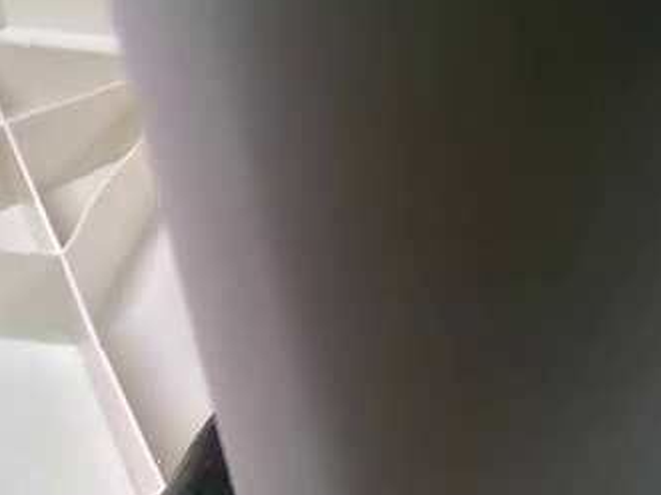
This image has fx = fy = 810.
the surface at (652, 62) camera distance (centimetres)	4.2
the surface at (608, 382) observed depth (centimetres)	5.0
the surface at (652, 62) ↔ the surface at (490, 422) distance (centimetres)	2.4
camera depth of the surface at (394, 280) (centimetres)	5.0
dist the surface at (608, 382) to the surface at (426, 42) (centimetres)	2.4
